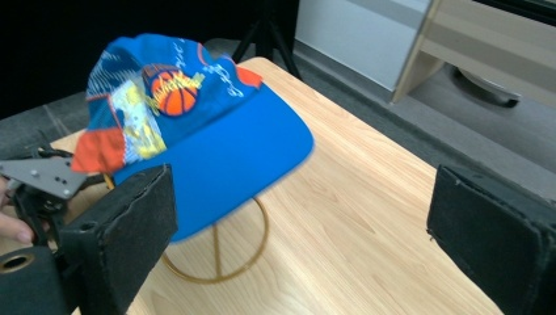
The distance from the camera to the stand located at (217, 263) is 37.9 centimetres.
From the lens, the cap located at (197, 125) is about 20.1 centimetres away.
From the look of it, the spot at (502, 272) is 6.5 centimetres from the camera.
The spot at (308, 230) has a depth from the camera of 41.8 centimetres.
